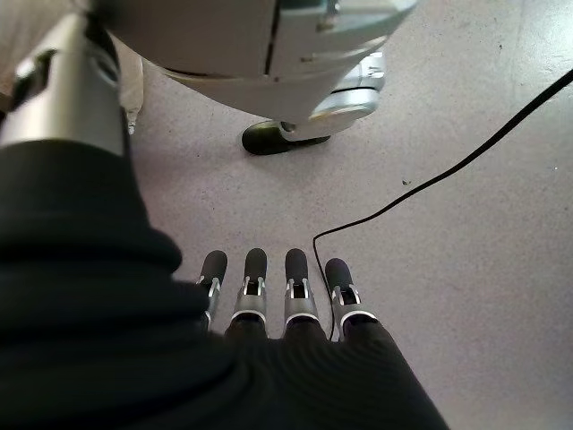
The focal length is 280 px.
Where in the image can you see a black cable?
[460,166]

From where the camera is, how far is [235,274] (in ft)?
2.336

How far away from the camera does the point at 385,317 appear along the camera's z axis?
691 mm

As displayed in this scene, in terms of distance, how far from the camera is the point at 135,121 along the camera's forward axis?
25.38 inches

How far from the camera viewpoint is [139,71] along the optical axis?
1.803 feet

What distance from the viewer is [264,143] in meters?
0.607

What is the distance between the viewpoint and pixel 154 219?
2.299ft

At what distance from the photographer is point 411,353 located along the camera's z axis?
0.708m

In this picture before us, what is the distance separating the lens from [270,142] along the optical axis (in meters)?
0.607
